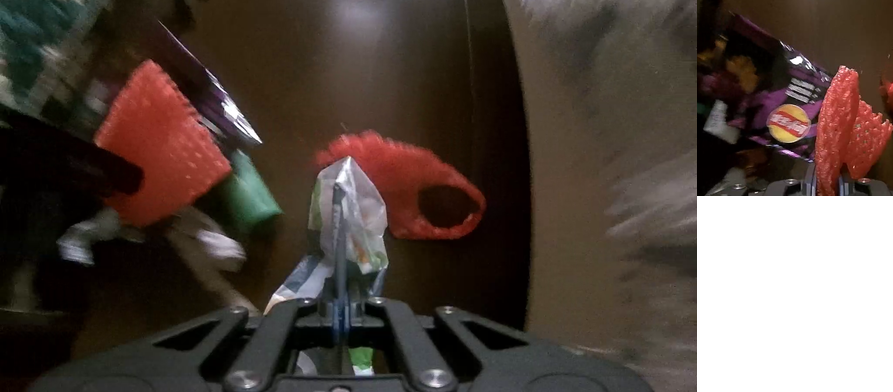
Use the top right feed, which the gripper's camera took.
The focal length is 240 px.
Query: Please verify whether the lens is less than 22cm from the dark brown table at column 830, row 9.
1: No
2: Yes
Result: 1
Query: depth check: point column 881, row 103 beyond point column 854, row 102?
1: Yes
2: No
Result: 1
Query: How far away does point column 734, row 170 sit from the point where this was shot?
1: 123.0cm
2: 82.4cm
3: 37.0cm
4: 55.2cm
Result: 3
